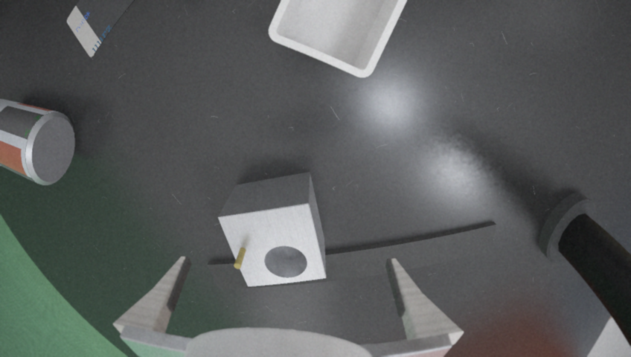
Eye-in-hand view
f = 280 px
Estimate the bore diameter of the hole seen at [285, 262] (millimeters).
31
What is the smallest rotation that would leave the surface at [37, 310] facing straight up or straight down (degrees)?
90
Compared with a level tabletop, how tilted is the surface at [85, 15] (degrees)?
0
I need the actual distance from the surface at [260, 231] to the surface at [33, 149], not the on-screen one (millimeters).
202
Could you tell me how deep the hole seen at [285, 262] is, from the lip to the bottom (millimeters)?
22
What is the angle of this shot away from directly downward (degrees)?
24
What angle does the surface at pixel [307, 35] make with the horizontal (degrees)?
0
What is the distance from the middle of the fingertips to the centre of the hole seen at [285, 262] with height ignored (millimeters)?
51
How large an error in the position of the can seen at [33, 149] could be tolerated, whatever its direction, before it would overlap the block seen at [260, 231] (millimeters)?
171
